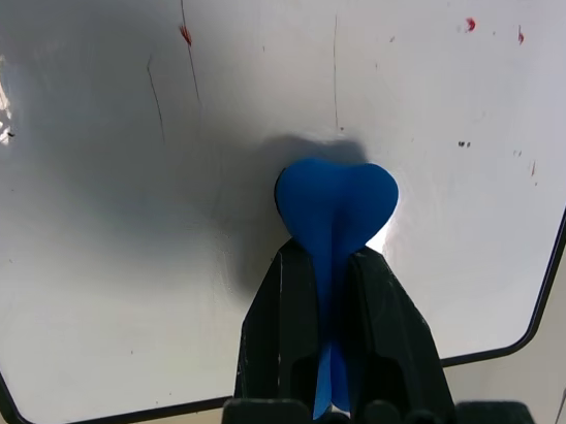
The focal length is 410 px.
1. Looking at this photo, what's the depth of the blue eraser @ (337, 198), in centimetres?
10.6 cm
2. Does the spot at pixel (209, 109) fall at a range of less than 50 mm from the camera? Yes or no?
no
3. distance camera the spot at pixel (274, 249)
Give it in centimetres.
12.0 cm
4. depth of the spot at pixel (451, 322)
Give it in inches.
5.7 in
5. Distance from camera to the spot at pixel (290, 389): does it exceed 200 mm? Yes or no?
no
